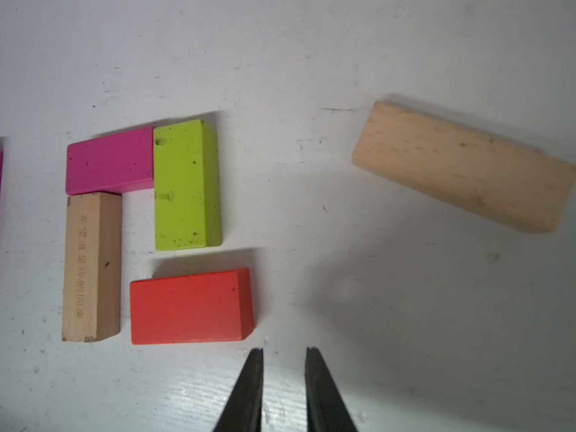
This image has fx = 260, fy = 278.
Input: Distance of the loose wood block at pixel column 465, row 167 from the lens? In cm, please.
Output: 10.2 centimetres
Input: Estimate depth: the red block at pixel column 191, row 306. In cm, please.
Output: 12.2 centimetres
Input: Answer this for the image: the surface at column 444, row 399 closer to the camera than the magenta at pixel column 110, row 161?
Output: yes
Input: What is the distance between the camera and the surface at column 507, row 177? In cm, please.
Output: 9.9 centimetres
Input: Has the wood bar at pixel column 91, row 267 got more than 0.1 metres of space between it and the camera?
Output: yes
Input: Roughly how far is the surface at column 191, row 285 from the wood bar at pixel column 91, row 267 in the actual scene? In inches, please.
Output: 2.4 inches
